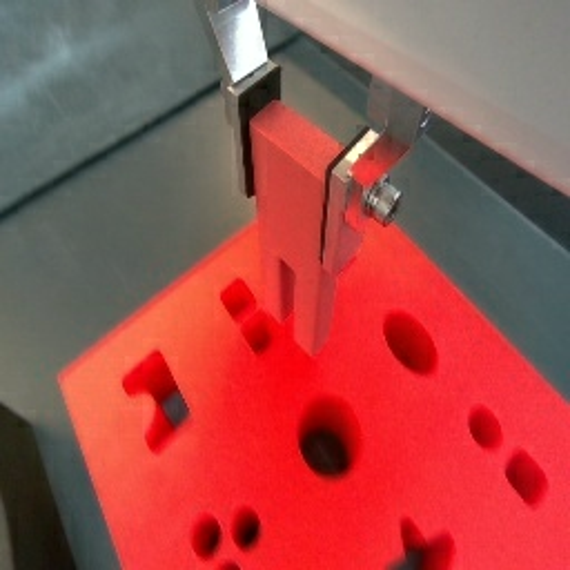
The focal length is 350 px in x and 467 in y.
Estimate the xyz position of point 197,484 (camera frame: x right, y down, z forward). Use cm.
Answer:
(-4.3, 7.9, 18.2)

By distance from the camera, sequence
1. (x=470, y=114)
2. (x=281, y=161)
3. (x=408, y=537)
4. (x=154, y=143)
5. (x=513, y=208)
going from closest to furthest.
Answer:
(x=470, y=114) → (x=281, y=161) → (x=408, y=537) → (x=513, y=208) → (x=154, y=143)

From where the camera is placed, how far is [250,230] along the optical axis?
0.835 feet

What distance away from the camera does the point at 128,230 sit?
32.2cm

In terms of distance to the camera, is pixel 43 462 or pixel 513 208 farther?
pixel 513 208

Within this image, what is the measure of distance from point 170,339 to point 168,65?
0.273 m

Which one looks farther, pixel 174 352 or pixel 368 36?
pixel 174 352

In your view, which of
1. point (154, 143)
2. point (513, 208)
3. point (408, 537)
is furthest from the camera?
point (154, 143)

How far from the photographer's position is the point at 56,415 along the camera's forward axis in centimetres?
25.0

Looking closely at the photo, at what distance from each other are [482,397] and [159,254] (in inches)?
10.21

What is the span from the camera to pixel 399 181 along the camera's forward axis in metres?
0.345

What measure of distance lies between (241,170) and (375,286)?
4.94 inches

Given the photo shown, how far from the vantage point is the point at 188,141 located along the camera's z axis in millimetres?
373

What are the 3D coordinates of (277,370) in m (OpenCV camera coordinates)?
(-0.001, 0.039, 0.208)

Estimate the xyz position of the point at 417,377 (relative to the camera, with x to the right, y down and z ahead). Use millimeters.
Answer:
(82, 41, 205)

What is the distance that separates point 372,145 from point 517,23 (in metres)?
0.051

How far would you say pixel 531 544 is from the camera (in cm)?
16.8

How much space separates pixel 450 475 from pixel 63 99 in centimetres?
40.9

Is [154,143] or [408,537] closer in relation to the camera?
[408,537]

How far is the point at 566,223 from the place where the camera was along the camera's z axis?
0.297 metres

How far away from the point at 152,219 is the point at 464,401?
0.278m

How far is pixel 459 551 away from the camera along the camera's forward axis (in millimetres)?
167

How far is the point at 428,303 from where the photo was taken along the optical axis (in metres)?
0.226
